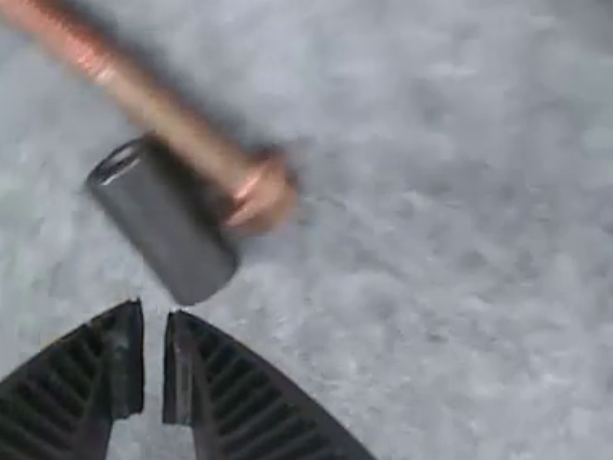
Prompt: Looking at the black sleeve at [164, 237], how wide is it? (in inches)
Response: 0.6 inches

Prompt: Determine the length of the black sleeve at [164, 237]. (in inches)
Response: 1.4 inches

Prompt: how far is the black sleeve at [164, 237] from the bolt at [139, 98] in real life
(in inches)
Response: 1.1 inches

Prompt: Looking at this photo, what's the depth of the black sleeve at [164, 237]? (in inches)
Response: 5.8 inches

